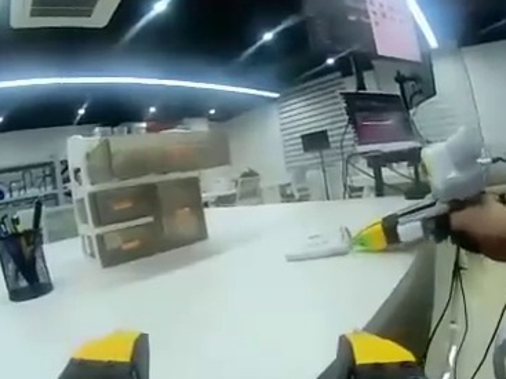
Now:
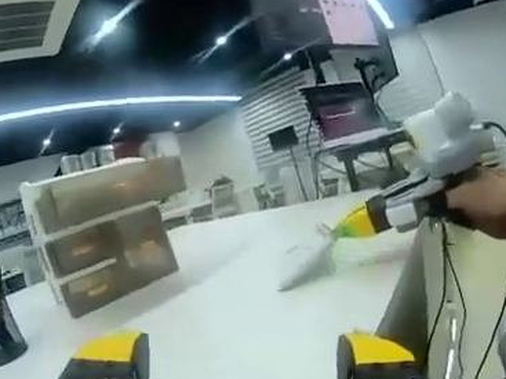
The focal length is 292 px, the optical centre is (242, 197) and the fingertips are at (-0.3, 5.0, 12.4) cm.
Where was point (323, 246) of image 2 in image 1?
[341, 246]
